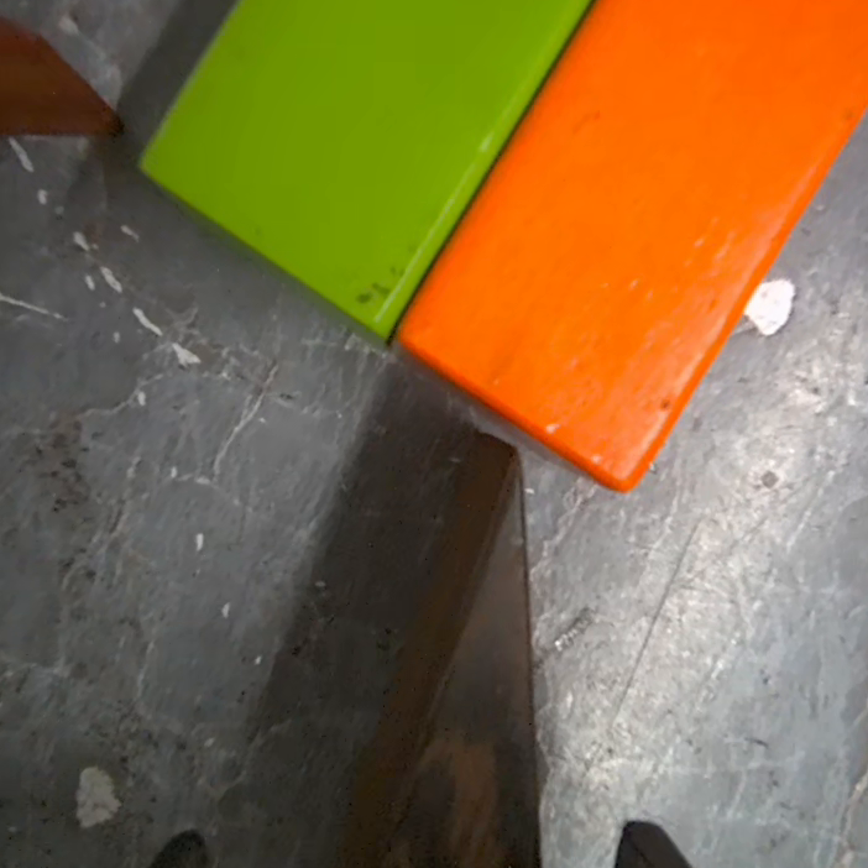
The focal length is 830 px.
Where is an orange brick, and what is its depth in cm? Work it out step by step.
Position in the image: (749, 26)
Edge pixels: (546, 84), (789, 232)
Apparent size = sqrt((789 - 546)**2 + (232 - 84)**2) = 285 px
True size ~ 2.8 cm
Depth = focal length * true size / apparent size = 830 * 2.8 / 285 = 8.2 cm
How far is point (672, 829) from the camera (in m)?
0.115
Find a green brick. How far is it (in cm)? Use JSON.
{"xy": [370, 72], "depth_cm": 8.1}
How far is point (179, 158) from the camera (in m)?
0.080
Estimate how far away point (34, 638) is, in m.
0.110
